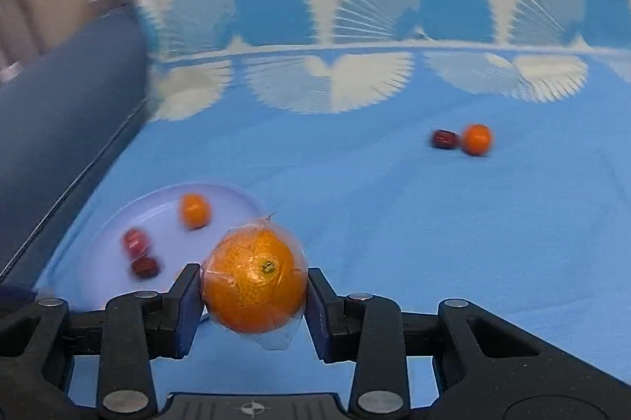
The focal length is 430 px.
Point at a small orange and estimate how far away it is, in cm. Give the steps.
Pixel: (195, 211)
Edges: (195, 193), (195, 229)
Size in the image = 229 − 193 = 36 px
Actual size ≈ 3.9 cm
Distance = focal length × actual size / size in the image = 430 × 3.9 / 36 = 46.6 cm
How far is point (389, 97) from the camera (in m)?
0.59
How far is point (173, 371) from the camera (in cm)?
32.9
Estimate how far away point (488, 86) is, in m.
0.55
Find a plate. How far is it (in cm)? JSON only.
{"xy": [108, 276], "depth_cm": 42.3}
